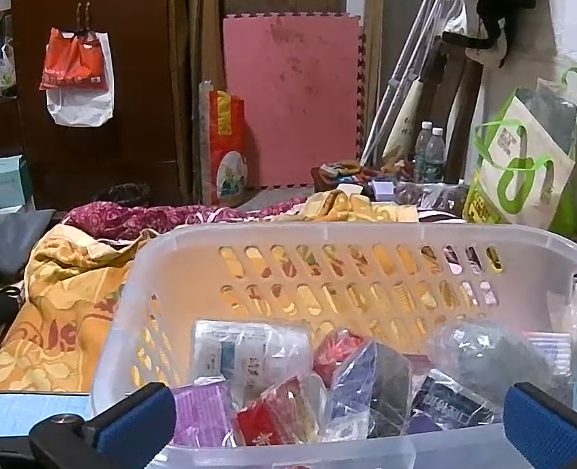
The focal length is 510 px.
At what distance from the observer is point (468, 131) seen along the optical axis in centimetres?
147.7

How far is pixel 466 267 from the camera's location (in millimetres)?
335

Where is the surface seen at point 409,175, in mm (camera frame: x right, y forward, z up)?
(408, 1694, 205)

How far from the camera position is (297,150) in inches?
108.76

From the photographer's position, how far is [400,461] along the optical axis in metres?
0.155

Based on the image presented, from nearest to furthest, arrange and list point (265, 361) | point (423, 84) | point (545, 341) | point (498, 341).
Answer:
point (498, 341)
point (545, 341)
point (265, 361)
point (423, 84)

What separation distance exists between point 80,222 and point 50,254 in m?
0.121

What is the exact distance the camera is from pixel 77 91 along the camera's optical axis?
2.117m

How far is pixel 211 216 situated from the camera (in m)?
1.260

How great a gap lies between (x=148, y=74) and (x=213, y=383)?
217.1 cm

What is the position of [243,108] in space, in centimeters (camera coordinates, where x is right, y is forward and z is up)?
(-23.7, 258.5, 64.9)

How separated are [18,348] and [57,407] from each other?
62.2 cm

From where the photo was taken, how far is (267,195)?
8.943 ft

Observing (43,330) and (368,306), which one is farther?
(43,330)

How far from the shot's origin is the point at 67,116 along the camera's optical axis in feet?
7.064

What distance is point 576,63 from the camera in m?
0.977

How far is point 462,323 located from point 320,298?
128mm

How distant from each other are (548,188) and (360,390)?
81.6cm

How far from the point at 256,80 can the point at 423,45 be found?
3.660 ft

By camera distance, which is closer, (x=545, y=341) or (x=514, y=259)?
(x=545, y=341)

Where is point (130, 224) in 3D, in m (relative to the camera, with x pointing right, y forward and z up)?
(-0.376, 1.175, 0.026)

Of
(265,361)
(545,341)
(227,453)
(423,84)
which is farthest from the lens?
(423,84)

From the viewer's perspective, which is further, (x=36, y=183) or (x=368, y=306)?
(x=36, y=183)
